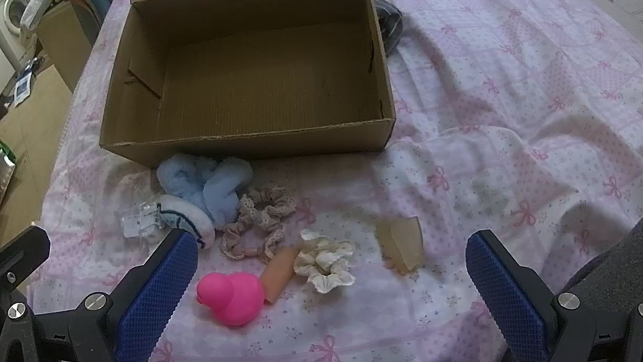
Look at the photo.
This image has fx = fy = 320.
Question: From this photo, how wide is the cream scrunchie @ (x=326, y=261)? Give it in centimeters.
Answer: About 4.2 cm.

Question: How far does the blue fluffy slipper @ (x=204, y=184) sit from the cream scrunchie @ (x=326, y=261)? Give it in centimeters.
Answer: About 13.3 cm.

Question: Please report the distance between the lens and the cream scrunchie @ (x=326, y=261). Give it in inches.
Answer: About 9.0 in.

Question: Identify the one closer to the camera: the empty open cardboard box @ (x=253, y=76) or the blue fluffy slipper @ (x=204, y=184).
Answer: The blue fluffy slipper.

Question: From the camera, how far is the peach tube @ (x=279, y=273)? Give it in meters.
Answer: About 0.245 m.

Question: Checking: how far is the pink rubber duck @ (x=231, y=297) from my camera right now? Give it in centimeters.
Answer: About 20.9 cm.

